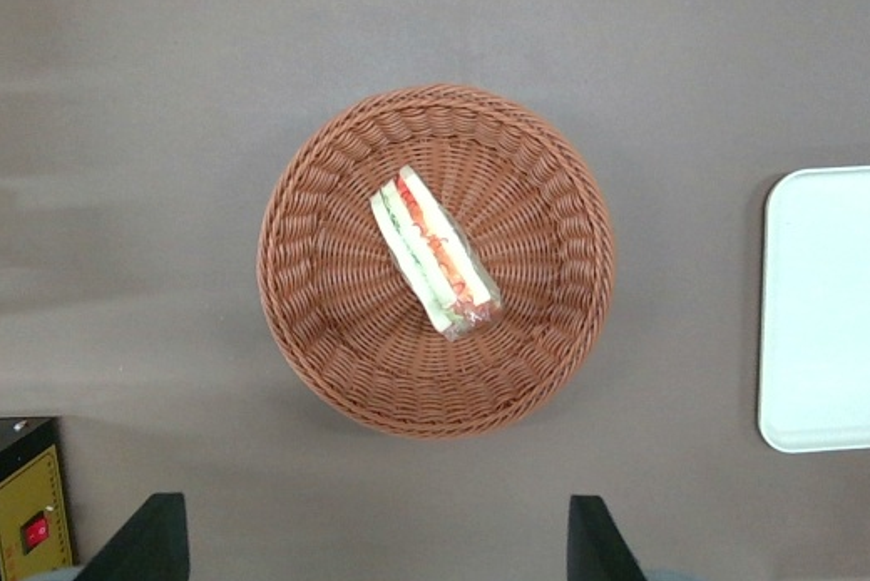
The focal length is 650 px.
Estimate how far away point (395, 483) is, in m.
0.629
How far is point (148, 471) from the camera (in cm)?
62.6
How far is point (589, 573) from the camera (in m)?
0.125
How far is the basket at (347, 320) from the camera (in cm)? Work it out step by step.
True size ≈ 29.1 cm
Edges: (258, 262), (613, 262)
Apparent size = 613 - 258 = 355 px
Depth = focal length * true size / apparent size = 650 * 29.1 / 355 = 53.3 cm
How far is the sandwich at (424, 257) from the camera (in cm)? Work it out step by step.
True size ≈ 5.3 cm
Edges: (402, 271), (462, 235)
Apparent size = sqrt((462 - 402)^2 + (271 - 235)^2) = 70 px
Depth = focal length * true size / apparent size = 650 * 5.3 / 70 = 49.2 cm
